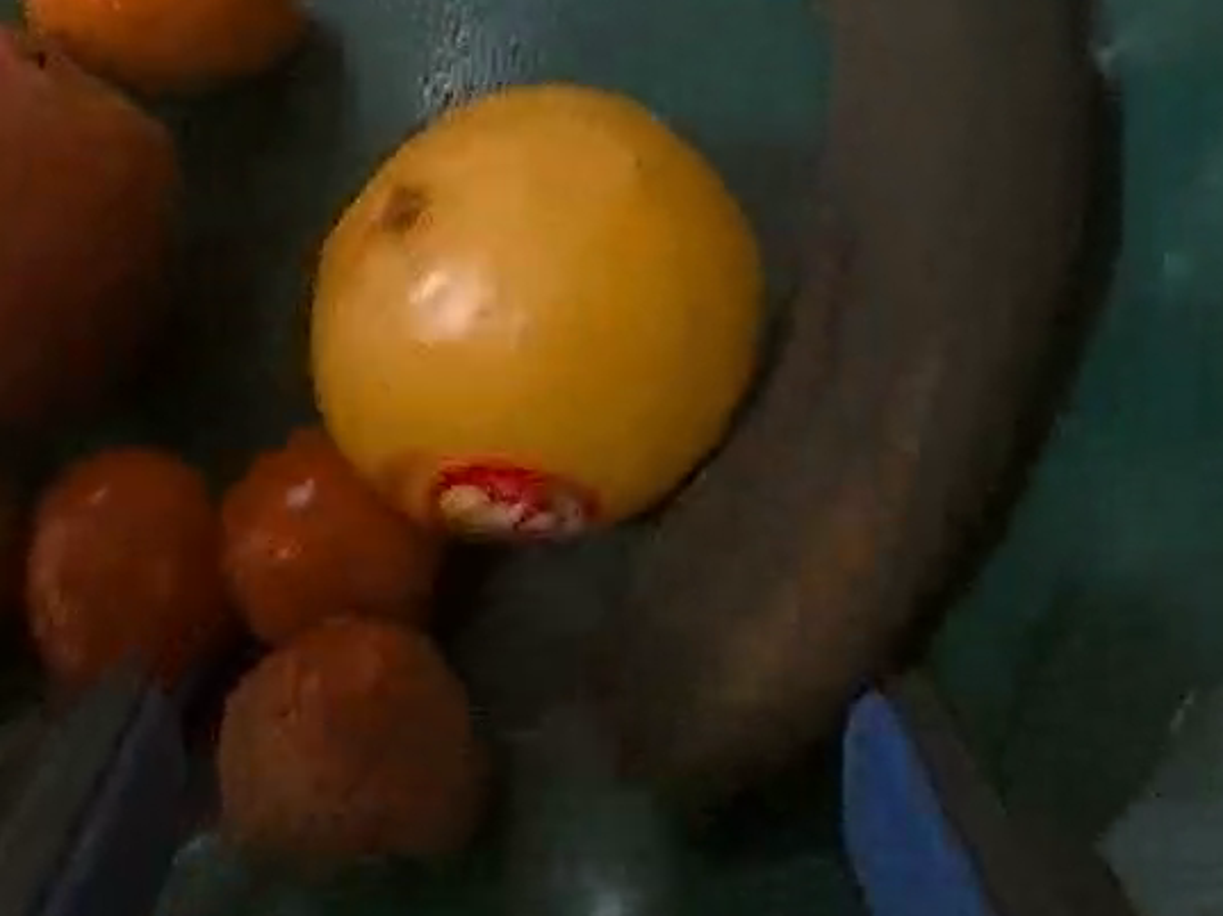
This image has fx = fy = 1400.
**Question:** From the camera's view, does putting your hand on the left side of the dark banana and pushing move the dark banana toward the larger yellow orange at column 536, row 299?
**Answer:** No

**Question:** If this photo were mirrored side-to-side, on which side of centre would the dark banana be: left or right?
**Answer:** Left

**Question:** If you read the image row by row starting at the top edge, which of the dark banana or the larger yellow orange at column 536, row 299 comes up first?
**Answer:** The larger yellow orange

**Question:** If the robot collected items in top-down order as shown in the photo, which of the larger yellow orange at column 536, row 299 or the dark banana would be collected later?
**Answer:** The dark banana

